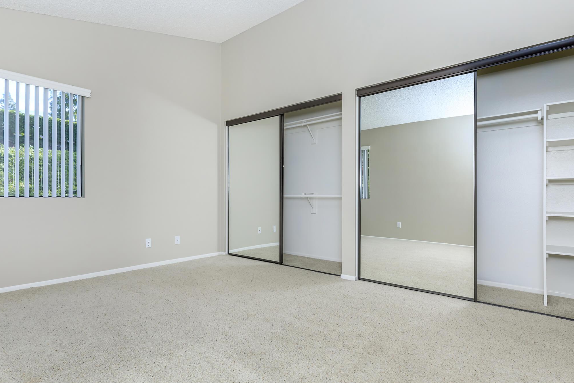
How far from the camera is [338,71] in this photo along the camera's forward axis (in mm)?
3919

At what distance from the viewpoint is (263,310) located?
2808 millimetres

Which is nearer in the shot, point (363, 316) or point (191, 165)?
point (363, 316)

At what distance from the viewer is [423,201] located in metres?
3.33

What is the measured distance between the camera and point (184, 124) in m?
4.89

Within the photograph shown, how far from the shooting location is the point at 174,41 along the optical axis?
4793 mm

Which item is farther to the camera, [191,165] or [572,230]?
[191,165]

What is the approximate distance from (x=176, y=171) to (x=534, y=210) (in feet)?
13.9

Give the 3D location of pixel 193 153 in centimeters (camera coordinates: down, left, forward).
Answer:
(-57, 141, 499)

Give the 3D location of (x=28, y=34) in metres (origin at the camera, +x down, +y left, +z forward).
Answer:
(-1.67, 2.78, 3.56)

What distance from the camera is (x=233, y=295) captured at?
3.22m

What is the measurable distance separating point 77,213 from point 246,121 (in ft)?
8.34

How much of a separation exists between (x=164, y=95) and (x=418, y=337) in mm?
4237

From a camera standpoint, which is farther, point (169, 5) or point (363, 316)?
point (169, 5)

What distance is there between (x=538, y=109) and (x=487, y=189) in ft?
2.68

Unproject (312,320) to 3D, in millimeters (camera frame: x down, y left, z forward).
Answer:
(995, -191, 2569)

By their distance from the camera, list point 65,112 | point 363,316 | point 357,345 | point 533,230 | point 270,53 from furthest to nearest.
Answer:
1. point 270,53
2. point 65,112
3. point 533,230
4. point 363,316
5. point 357,345

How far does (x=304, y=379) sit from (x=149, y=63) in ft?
14.3

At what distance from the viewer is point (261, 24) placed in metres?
4.78

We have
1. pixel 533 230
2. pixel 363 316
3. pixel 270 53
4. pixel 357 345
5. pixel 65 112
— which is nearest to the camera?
pixel 357 345

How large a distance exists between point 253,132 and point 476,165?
9.88 ft

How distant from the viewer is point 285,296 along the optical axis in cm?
318

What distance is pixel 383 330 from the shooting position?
2374 millimetres
